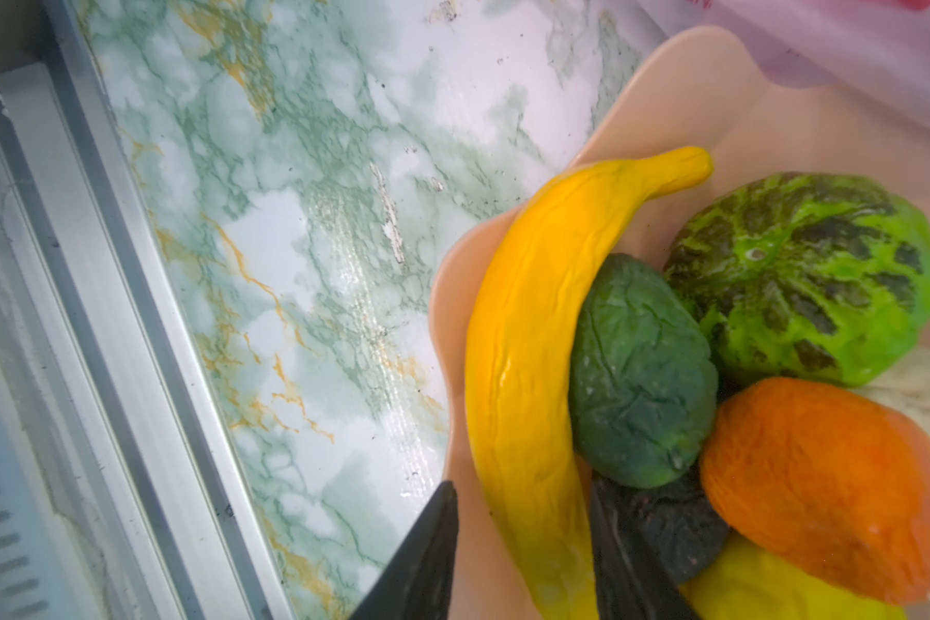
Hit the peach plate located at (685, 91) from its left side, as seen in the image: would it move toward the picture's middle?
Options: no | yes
no
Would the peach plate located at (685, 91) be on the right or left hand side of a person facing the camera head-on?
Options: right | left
left
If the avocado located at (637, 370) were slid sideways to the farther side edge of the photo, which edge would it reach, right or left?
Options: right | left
left
